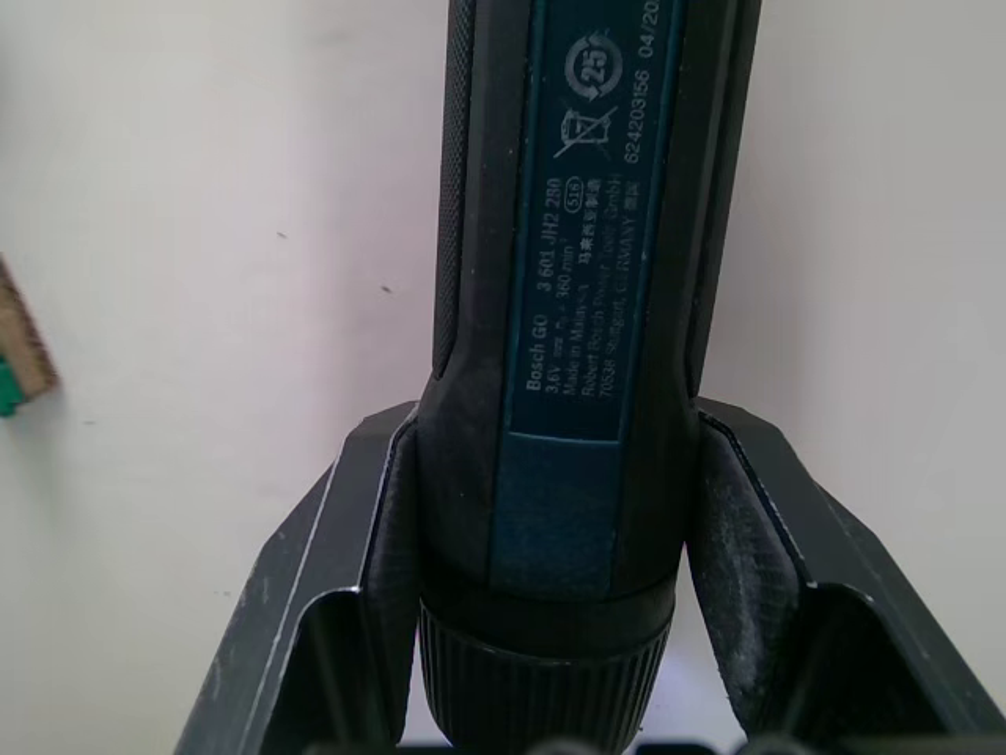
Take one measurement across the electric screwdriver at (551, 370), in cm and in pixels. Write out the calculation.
True span ≈ 3.2 cm
Edge pixels: (434, 362), (697, 382)
Apparent span = √((697 − 434)² + (382 − 362)²) = 264 px
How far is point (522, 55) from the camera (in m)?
0.061
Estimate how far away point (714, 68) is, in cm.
6.3
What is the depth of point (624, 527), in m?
0.074
